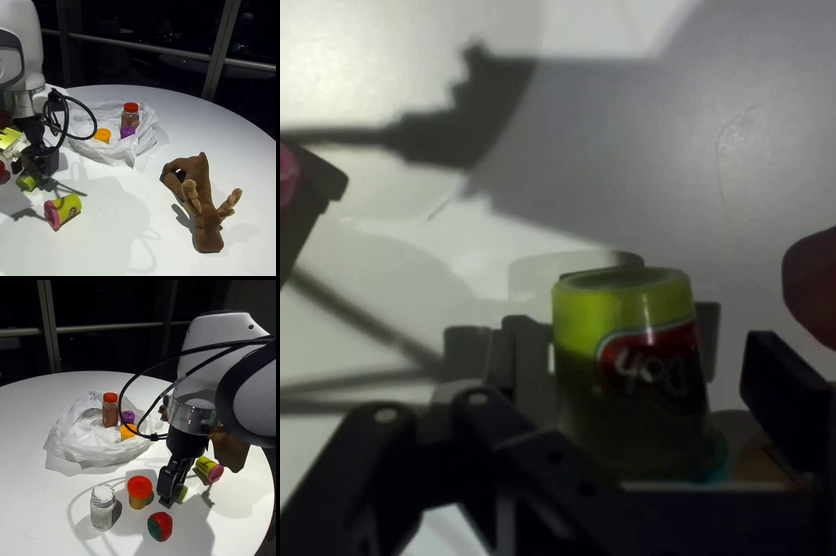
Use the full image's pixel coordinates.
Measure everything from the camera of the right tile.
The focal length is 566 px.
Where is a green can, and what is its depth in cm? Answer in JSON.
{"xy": [638, 379], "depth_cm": 13.9}
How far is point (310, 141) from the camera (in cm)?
15.6
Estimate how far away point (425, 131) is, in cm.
15.8
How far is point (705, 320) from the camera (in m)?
0.18
